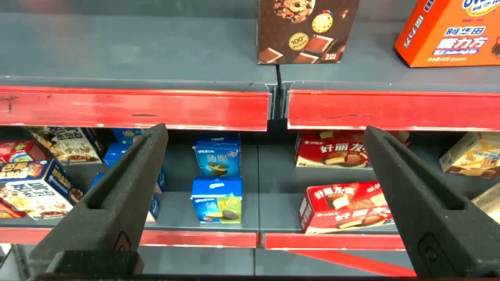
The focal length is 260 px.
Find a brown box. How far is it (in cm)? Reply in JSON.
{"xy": [305, 26], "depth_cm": 24.3}
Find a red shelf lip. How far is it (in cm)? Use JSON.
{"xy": [323, 109], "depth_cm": 26.1}
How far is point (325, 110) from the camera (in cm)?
26.1
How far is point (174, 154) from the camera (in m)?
0.682
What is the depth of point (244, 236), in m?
0.581
